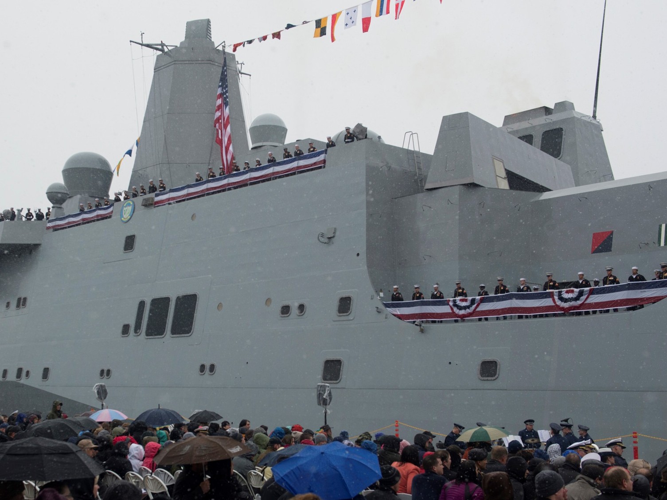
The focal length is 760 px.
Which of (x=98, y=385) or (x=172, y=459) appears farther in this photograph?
(x=98, y=385)

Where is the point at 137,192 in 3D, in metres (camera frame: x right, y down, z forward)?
(-6.09, -1.79, 23.23)

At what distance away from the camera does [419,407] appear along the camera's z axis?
576 inches

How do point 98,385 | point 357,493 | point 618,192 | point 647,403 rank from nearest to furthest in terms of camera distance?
1. point 357,493
2. point 647,403
3. point 618,192
4. point 98,385

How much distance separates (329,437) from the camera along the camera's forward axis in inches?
432

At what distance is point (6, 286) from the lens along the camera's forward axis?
26097 millimetres

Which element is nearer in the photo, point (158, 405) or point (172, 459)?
point (172, 459)

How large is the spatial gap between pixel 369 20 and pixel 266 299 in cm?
693

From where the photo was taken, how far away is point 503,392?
13768 mm

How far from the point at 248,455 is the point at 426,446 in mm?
2281

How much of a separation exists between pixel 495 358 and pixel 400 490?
706 cm

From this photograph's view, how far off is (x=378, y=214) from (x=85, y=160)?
14.1 metres

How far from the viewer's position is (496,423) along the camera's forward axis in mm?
13691

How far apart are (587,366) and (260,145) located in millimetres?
13782

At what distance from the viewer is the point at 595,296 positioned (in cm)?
1329

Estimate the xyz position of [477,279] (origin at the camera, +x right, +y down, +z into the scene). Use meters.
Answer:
(3.01, 0.61, 16.00)

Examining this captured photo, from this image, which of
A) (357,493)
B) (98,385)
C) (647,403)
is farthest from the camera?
(98,385)

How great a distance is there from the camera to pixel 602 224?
15424 millimetres

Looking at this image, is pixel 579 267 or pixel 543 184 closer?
pixel 579 267

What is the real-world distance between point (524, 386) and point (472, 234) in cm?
375

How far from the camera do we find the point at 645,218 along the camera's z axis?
14.8m

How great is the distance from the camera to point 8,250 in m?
25.6

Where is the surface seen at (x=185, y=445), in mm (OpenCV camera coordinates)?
(-1274, 1685, 6459)
